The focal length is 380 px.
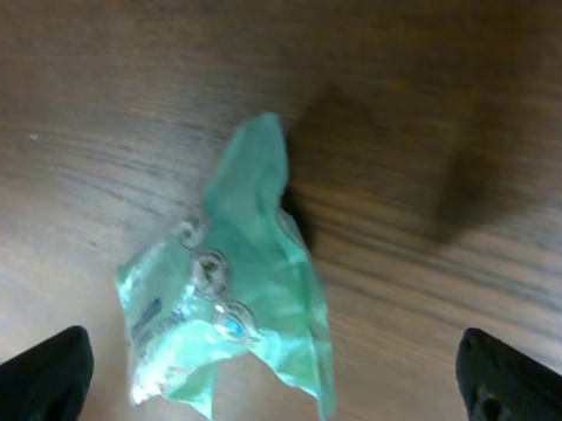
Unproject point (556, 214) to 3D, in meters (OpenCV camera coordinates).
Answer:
(0.069, 0.001, 0.096)

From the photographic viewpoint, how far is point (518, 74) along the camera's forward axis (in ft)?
0.287

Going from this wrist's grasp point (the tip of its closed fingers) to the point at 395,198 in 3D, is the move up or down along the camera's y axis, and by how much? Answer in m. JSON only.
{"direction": "up", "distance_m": 0.038}

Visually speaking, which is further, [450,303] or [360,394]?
[360,394]

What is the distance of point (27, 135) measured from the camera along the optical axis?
0.196 metres

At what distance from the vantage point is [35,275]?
0.892 feet

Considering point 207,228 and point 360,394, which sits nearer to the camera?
point 207,228

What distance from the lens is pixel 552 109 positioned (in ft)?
0.286

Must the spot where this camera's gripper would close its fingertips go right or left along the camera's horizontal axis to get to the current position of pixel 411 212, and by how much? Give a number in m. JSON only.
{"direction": "right", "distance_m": 0.042}

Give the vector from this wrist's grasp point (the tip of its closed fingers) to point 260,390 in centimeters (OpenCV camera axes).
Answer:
(-0.8, 5.8, 9.9)

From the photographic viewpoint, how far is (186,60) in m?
0.128

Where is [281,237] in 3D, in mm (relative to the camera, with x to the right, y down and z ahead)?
(0, 8, 108)

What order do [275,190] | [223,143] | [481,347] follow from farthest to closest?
[223,143]
[275,190]
[481,347]

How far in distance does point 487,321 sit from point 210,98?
0.115 meters

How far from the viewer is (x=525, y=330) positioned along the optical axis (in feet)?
0.371

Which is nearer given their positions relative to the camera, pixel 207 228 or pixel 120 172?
pixel 207 228

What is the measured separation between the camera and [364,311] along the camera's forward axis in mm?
139

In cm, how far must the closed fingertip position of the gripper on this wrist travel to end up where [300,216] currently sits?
5.2

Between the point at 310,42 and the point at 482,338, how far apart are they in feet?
0.285

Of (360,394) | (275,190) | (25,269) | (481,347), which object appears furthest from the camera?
(25,269)

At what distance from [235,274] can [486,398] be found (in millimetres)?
64

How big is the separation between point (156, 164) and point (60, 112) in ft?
0.197

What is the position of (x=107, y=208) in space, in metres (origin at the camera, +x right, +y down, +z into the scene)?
(-0.088, -0.001, 0.190)

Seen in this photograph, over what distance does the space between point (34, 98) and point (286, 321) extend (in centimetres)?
16.6

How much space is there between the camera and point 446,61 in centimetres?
9.3

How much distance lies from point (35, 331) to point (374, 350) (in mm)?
312

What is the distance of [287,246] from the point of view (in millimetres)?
108
